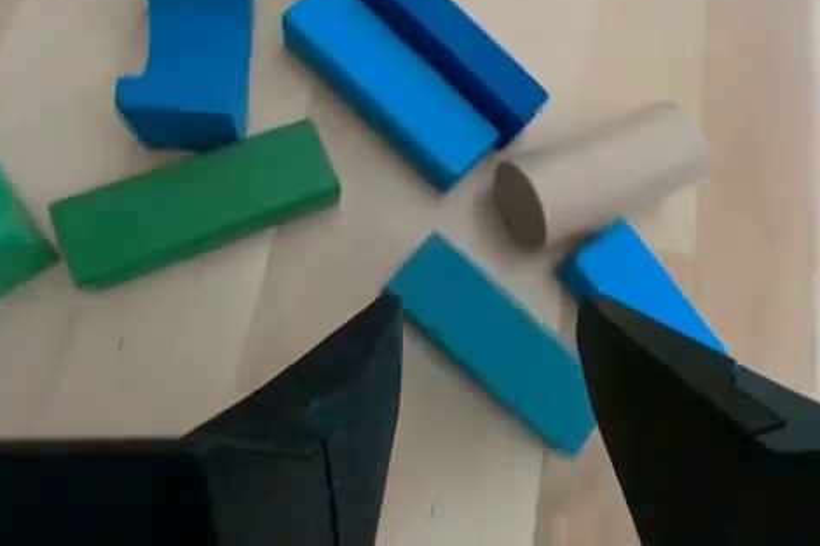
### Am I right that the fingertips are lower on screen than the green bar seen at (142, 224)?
Yes.

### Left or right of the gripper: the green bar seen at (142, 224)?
My answer: left.

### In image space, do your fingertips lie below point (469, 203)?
Yes.

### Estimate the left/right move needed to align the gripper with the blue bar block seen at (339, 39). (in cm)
For the blue bar block seen at (339, 39): 3.9 cm left.

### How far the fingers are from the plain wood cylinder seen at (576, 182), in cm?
Distance is 7.4 cm.

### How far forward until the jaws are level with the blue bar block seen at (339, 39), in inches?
3.6 in from the fingertips.

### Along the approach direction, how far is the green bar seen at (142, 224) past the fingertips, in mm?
48 mm forward.

